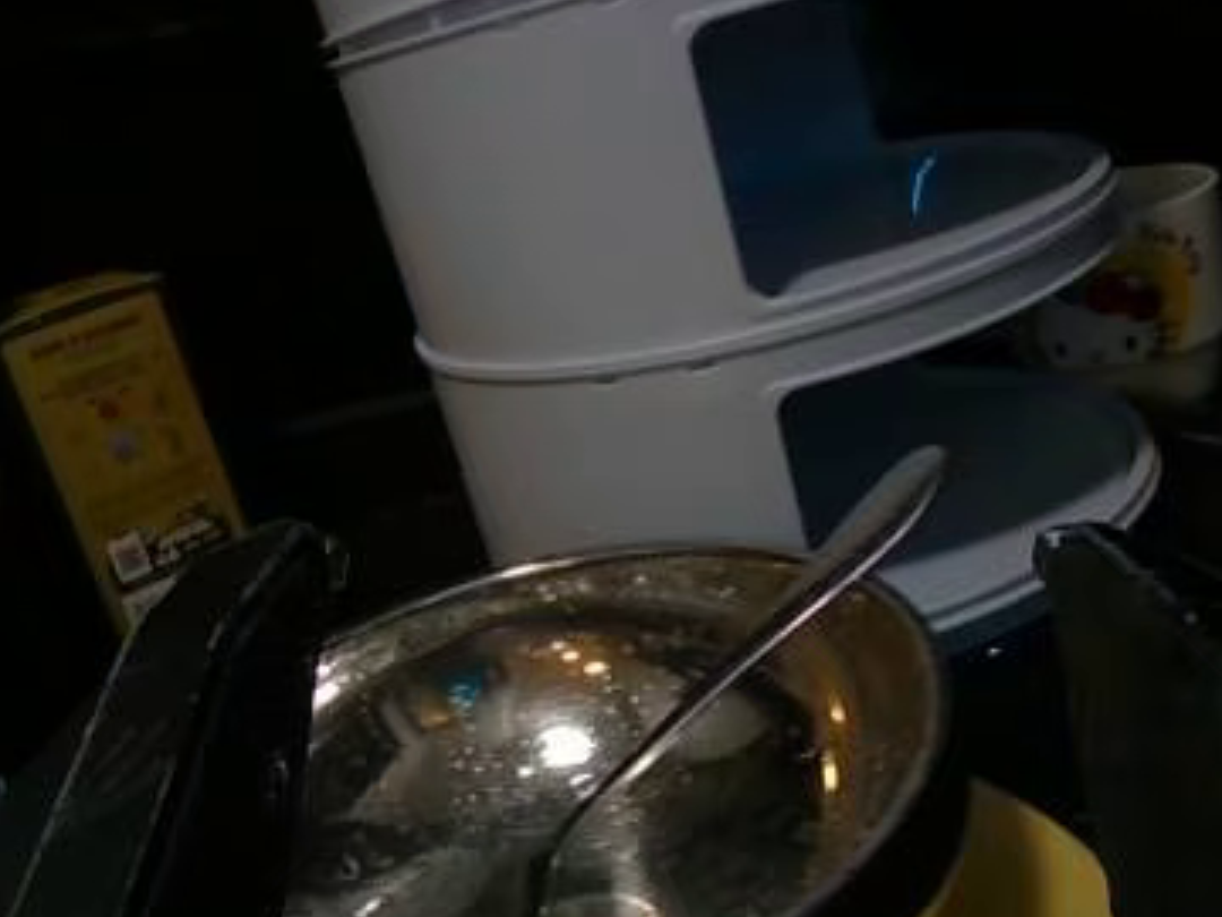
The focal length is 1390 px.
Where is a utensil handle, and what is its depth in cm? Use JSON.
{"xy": [891, 511], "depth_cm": 28.4}
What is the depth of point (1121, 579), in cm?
9.6
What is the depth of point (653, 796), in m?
0.278
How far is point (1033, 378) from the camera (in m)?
0.532
